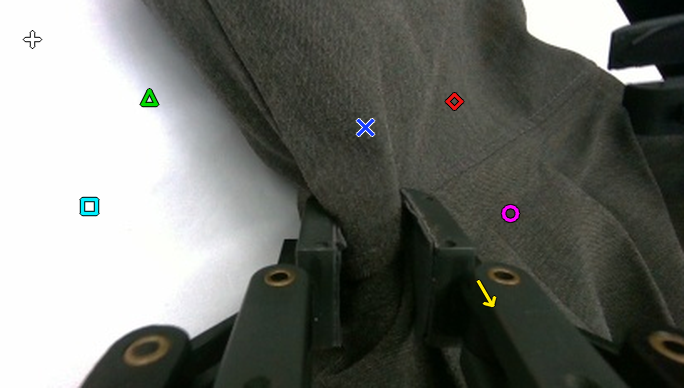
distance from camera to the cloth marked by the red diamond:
16.7 cm
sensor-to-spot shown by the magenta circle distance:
16.2 cm
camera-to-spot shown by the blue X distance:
8.8 cm
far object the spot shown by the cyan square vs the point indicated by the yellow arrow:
the spot shown by the cyan square
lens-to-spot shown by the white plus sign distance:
12.3 cm
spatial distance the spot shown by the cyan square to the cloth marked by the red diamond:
15.0 cm
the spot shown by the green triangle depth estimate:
13.5 cm
